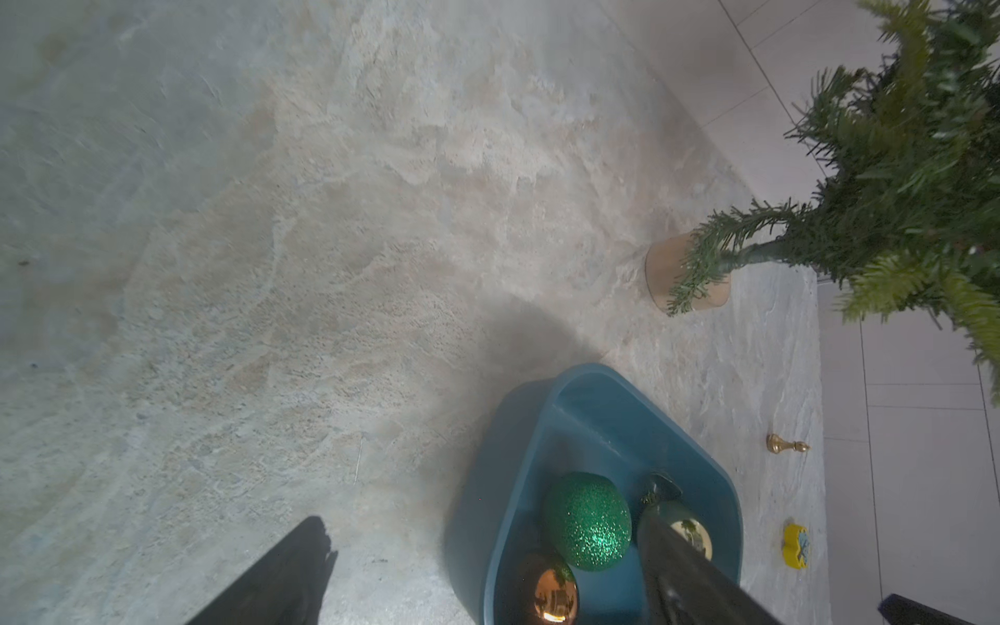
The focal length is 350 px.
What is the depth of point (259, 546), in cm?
16.6
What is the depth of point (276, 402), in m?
0.176
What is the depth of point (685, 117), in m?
0.463
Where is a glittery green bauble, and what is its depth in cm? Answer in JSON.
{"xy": [585, 511], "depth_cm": 22.1}
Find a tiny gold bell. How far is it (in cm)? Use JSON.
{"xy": [776, 444], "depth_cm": 47.5}
